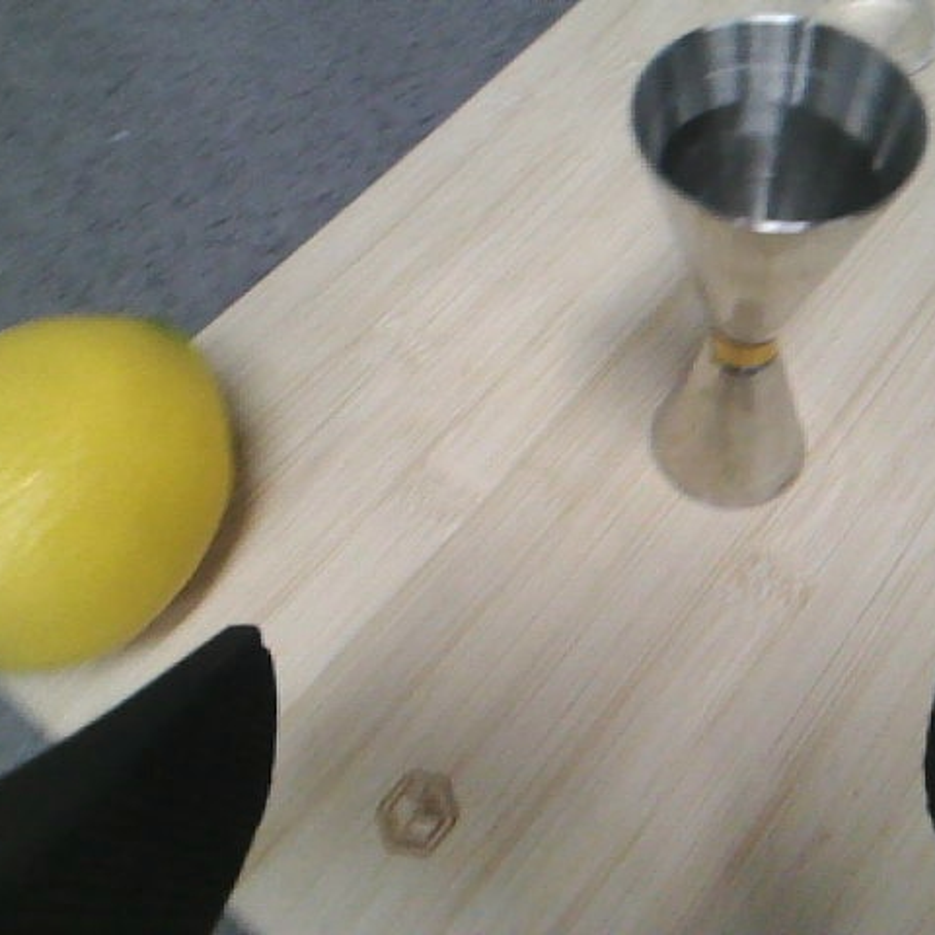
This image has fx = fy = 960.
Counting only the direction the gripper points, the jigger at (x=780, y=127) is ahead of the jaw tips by 8 cm.
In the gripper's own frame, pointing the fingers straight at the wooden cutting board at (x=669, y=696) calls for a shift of 2 cm right and 6 cm down.
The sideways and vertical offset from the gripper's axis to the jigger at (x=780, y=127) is 3 cm right and 6 cm up.
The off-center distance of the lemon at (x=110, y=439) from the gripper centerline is 10 cm left.
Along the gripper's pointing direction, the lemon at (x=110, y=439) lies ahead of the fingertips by 9 cm.
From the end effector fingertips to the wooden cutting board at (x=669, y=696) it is 11 cm.
